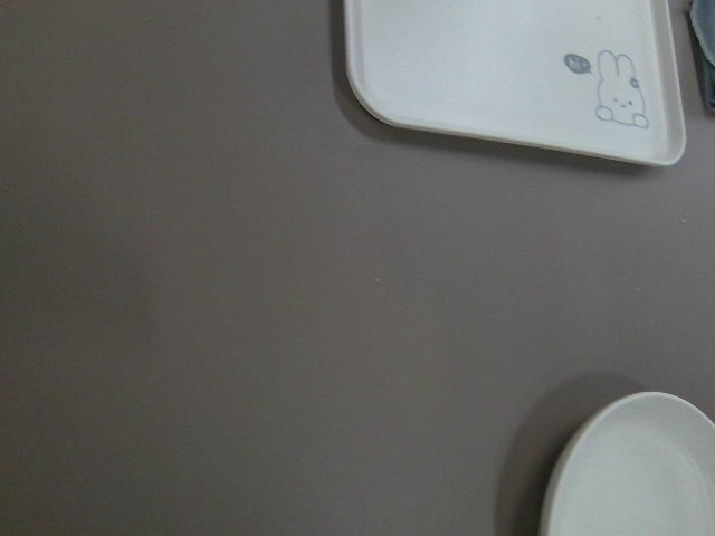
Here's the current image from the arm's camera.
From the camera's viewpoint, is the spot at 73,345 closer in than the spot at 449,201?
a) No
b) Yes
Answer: b
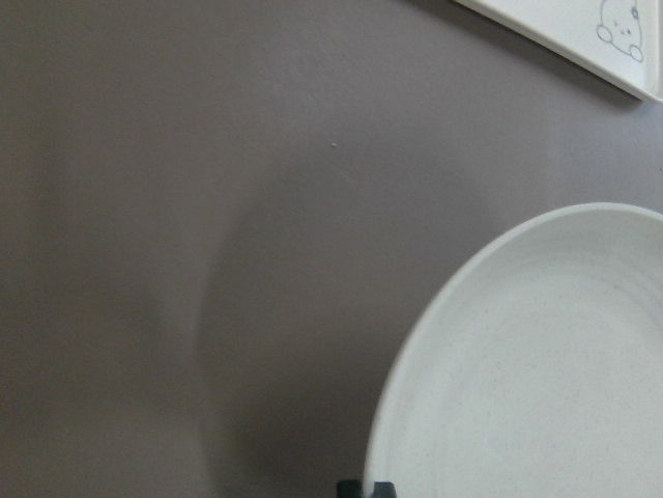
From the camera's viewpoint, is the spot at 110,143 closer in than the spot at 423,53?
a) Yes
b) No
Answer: a
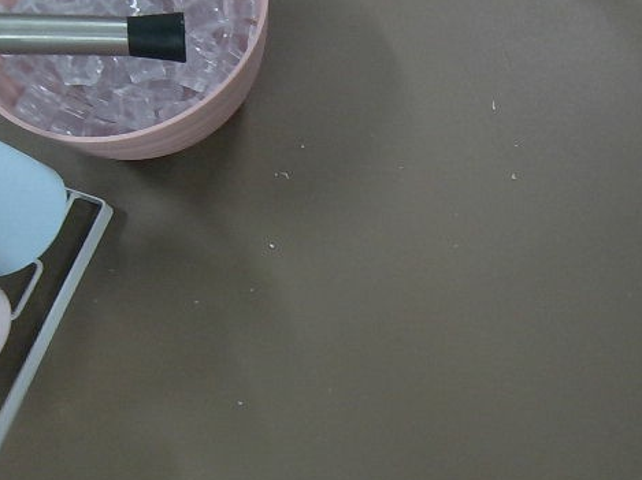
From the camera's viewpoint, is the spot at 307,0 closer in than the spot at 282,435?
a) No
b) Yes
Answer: a
